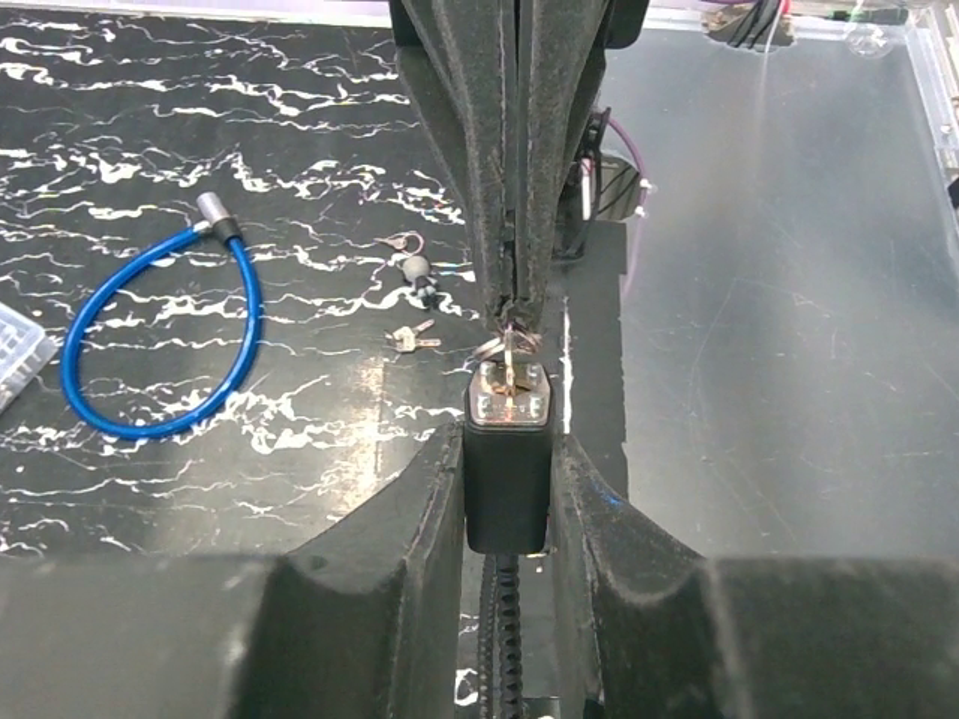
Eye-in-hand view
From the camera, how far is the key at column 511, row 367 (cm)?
13.2 cm
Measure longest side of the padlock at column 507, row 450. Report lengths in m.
0.039 m
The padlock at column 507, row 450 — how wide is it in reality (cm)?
1.7 cm
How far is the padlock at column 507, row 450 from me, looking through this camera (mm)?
126 mm
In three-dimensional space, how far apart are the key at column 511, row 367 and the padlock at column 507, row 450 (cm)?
1.7 cm
